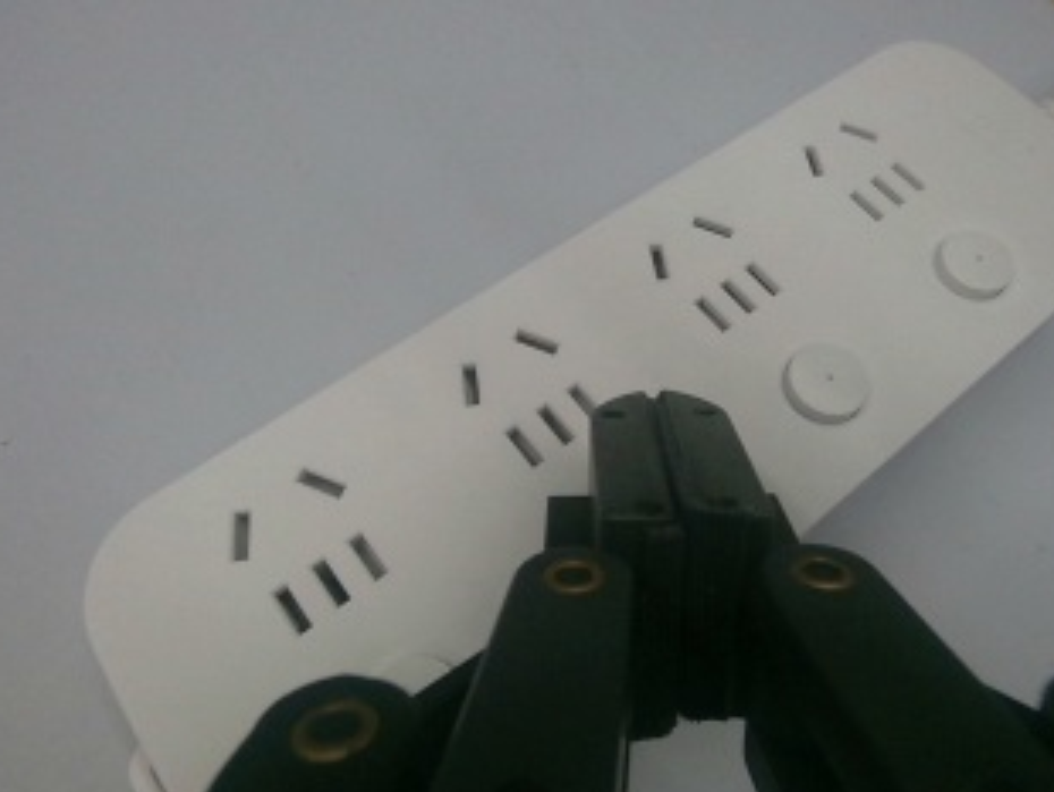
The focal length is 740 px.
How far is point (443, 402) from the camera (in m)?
0.120
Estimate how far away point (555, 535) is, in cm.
8.4
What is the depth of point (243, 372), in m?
0.155
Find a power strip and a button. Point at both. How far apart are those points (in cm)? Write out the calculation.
Power strip: pixel (416, 460), depth ≈ 11.6 cm
Button: pixel (824, 385), depth ≈ 12.5 cm
Gap across the image ≈ 6.8 cm
Depth gap = 12.5 − 11.6 = 0.9 cm
Total distance = √(gap across the image² + depth gap²) = √(6.8² + 0.9²) = 6.9 cm
